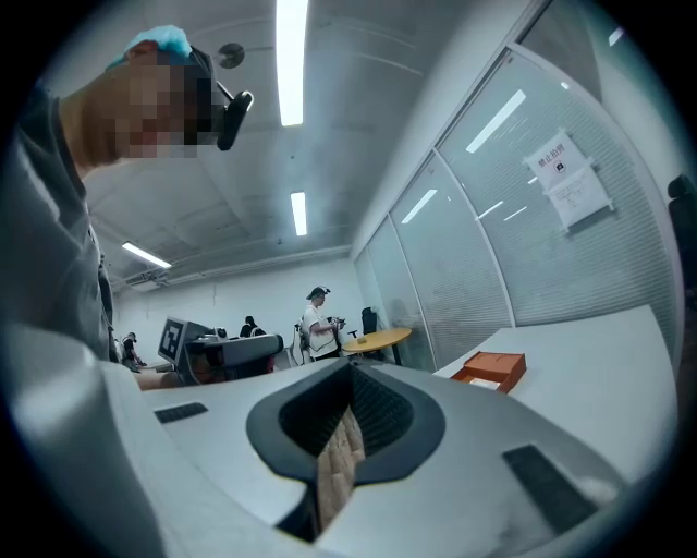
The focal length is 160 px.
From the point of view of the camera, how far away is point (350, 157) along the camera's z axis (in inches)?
90.23

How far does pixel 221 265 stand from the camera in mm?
3468

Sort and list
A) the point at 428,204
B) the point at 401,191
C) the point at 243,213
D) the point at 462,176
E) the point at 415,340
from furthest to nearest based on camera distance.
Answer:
the point at 243,213 → the point at 415,340 → the point at 401,191 → the point at 428,204 → the point at 462,176

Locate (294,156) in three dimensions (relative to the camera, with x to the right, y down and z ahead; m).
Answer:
(-0.831, -1.855, 2.099)

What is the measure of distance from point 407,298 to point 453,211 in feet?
4.124

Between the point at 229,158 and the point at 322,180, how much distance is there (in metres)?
1.566

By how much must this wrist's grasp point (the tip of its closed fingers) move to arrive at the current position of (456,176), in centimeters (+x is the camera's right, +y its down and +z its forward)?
(85.4, -85.8, 92.8)

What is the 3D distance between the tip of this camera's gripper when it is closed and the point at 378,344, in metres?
1.828

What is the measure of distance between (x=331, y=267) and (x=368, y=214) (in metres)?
1.814

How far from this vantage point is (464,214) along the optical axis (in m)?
1.088

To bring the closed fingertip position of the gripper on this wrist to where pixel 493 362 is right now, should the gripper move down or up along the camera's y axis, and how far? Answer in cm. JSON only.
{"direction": "down", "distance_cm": 29.5}

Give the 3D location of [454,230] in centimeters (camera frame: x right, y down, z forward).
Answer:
(89.1, -40.3, 122.2)

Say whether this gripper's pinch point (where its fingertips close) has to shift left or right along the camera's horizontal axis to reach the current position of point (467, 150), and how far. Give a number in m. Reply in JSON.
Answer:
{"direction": "right", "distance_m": 0.873}

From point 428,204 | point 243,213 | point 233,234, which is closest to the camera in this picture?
point 428,204

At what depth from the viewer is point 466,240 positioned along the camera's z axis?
1.133 meters

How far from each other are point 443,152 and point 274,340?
167.4cm

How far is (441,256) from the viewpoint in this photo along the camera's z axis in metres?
1.437

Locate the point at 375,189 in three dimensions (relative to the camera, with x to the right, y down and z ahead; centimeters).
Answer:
(38.4, -132.0, 224.4)

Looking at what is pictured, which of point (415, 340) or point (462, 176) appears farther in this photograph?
point (415, 340)

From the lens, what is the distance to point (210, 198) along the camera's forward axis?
89.64 inches

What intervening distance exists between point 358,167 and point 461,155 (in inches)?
77.27

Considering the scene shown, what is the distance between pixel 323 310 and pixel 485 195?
11.607ft

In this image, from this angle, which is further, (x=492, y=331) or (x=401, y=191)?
(x=401, y=191)

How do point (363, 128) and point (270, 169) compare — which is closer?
point (363, 128)

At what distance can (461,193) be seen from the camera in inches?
41.70

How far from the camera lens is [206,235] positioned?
3114 millimetres

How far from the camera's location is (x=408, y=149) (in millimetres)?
1395
